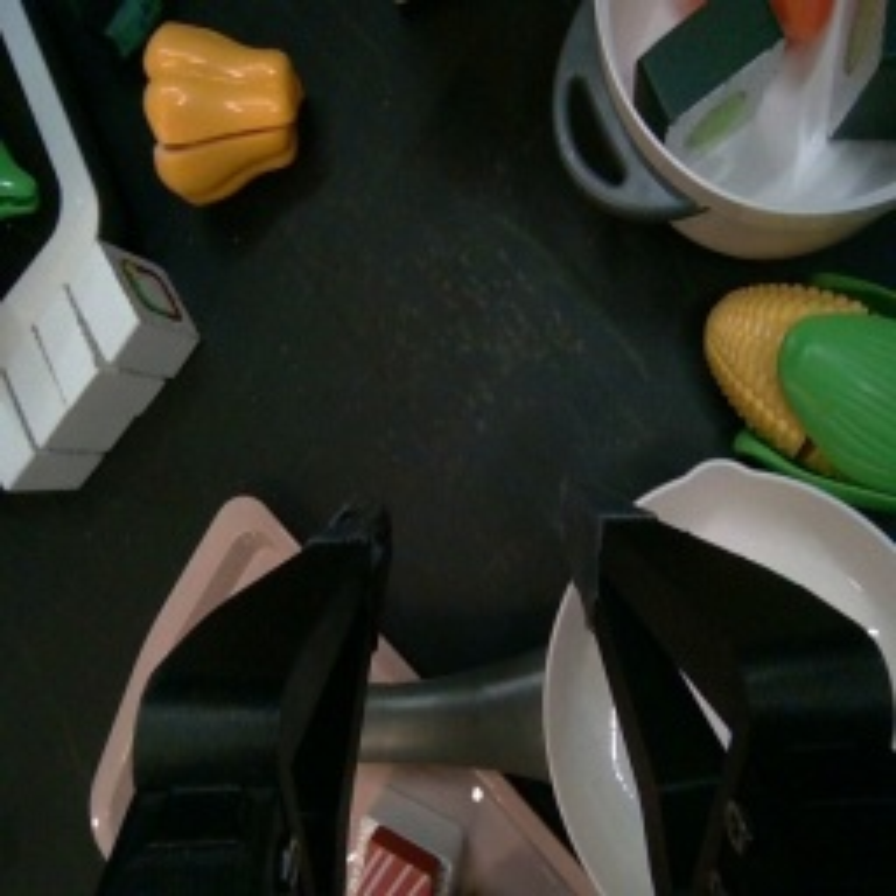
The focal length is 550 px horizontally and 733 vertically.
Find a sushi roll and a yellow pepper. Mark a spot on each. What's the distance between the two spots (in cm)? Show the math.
Sushi roll: at (145, 306), depth ≈ 24.5 cm
Yellow pepper: at (218, 113), depth ≈ 22.8 cm
Offset in the image plane ≈ 6.9 cm
Depth offset = 24.5 − 22.8 = 1.7 cm
Straight-line distance = √(offset in the image plane² + depth offset²) = √(6.9² + 1.7²) = 7.1 cm
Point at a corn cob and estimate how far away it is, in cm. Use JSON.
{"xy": [799, 351], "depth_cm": 15.2}
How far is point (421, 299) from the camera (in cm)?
23.1
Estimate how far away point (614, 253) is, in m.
0.208
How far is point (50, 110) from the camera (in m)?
0.260
